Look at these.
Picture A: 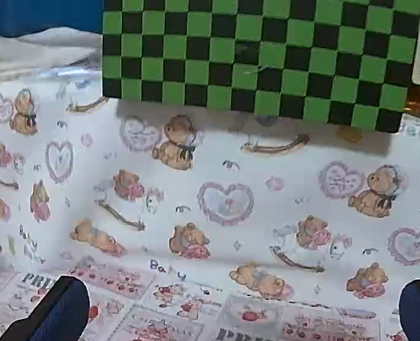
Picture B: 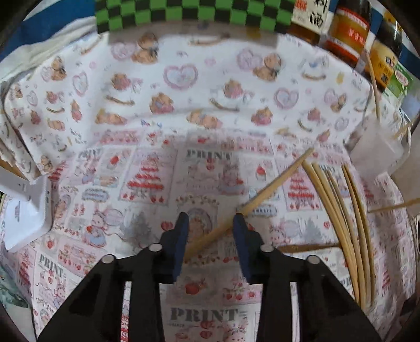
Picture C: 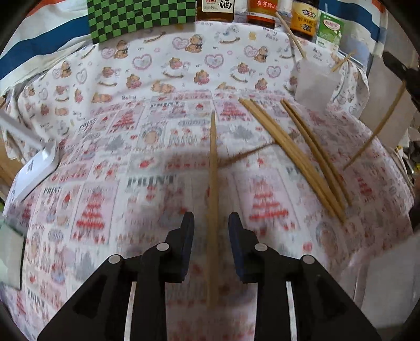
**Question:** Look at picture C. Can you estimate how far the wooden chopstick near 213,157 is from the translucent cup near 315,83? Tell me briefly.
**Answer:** Straight line: 0.258 meters.

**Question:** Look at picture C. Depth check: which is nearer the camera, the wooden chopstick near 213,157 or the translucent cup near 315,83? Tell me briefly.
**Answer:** The closer one is the wooden chopstick.

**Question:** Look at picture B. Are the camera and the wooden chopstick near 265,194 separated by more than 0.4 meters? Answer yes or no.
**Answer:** no

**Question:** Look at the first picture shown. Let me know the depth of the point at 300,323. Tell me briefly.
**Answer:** About 0.238 meters from the camera.

